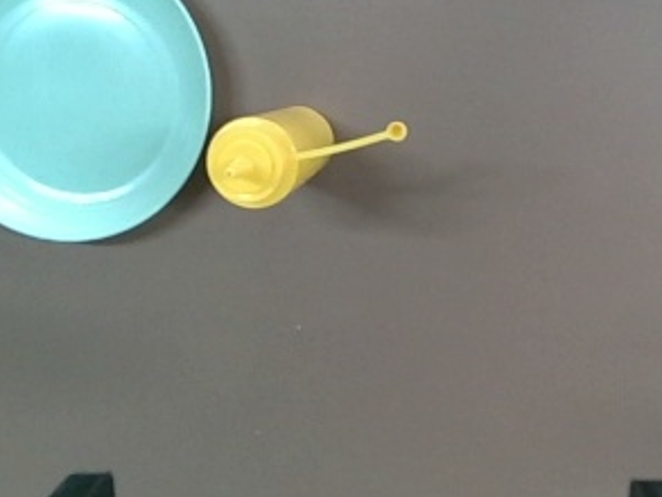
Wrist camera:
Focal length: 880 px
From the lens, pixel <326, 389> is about 0.627 m away.
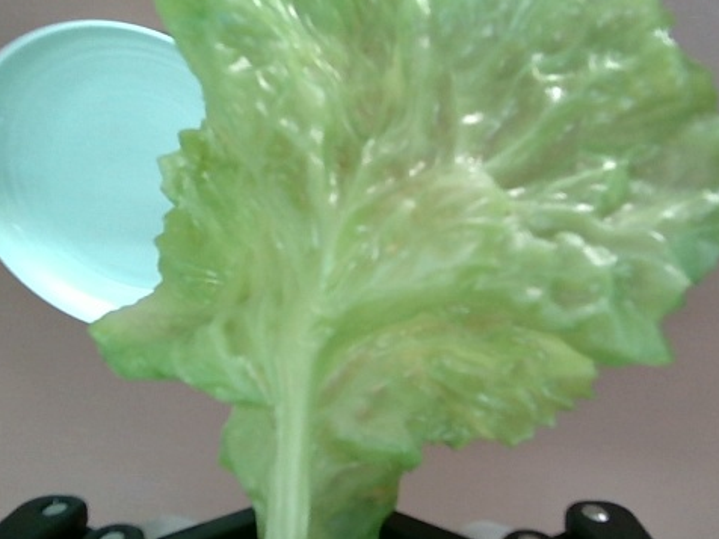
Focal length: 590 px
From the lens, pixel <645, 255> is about 0.086 m away.
